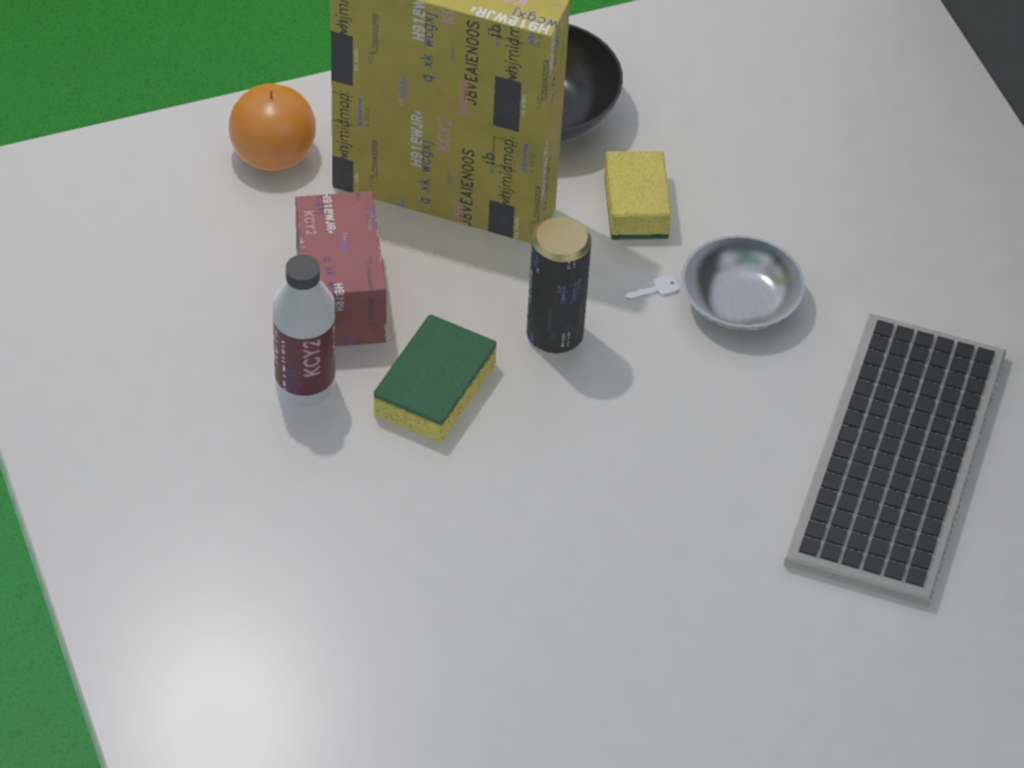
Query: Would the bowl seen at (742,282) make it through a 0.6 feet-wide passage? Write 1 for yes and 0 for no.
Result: 1
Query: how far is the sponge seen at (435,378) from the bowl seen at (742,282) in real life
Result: 1.1 feet.
